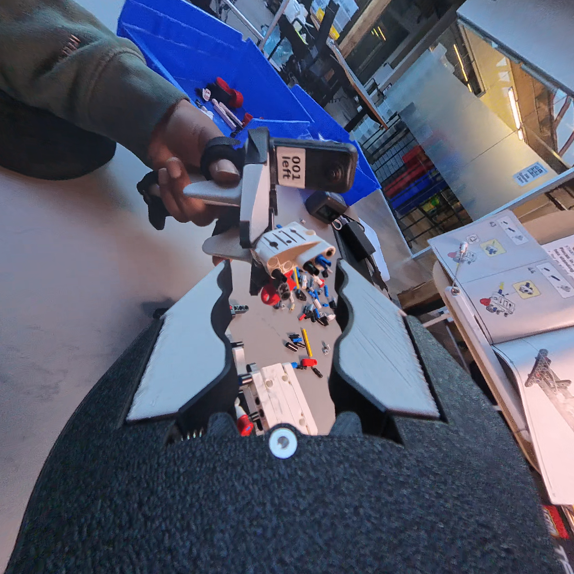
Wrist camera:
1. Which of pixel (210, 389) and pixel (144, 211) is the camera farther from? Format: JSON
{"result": "pixel (144, 211)"}
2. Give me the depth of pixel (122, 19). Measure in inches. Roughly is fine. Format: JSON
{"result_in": 12}
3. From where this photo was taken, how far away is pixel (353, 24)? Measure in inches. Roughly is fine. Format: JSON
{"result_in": 172}
